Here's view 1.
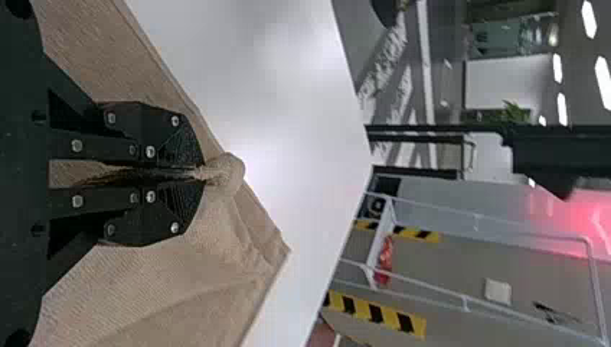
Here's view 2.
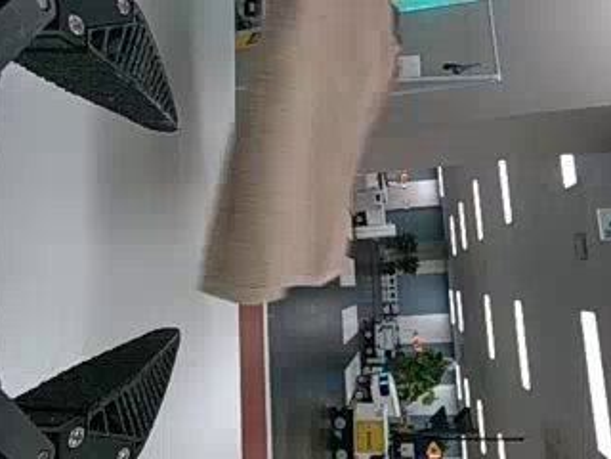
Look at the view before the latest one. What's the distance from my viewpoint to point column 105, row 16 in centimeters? 22.0 cm.
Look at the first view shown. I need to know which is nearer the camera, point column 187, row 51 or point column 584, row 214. Point column 187, row 51.
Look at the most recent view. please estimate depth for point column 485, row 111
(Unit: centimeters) 205.7 cm.
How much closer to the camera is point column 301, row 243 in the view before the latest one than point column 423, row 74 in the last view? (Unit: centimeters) 168.3 cm.
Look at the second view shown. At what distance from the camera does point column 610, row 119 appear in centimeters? 205.7 cm.
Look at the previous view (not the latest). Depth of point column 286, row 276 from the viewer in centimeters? 45.5 cm.
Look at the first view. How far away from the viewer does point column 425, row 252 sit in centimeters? 216.7 cm.
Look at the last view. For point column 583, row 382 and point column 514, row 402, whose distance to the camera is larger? Point column 514, row 402.
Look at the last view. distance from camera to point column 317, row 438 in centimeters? 444.7 cm.
